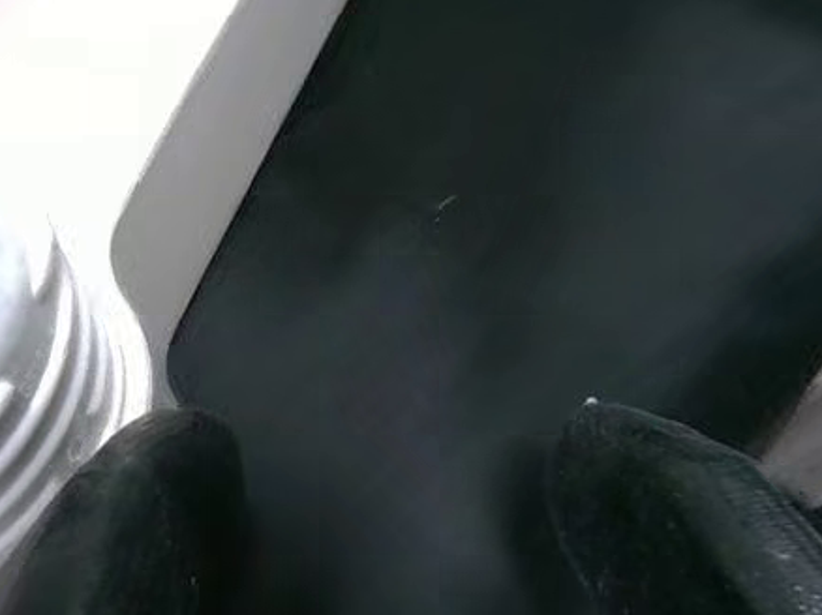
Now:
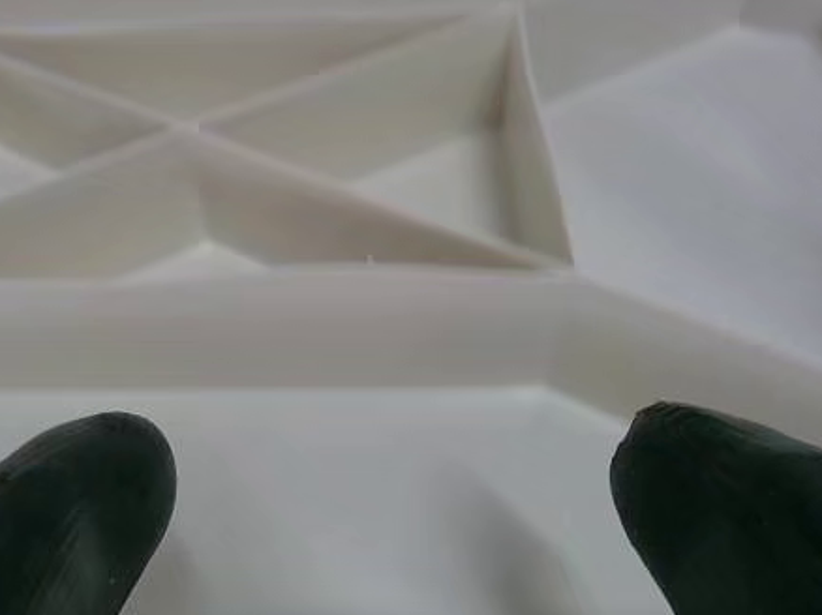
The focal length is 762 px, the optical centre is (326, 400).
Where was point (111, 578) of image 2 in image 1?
on the gripper
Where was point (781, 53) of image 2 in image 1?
out of view
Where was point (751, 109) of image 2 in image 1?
out of view
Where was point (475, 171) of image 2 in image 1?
out of view
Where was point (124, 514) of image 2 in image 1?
on the gripper
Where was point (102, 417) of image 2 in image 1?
on the gripper
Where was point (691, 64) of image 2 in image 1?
out of view
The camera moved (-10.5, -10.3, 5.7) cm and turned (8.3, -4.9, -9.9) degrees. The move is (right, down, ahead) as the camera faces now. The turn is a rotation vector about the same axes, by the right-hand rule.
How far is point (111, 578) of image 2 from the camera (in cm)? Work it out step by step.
Match in image 1: it moves with the camera, so can't triangulate
Depth ≈ 8.1 cm
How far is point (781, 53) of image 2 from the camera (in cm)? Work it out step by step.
Match in image 1: out of view, so can't triangulate
Depth ≈ 21.7 cm
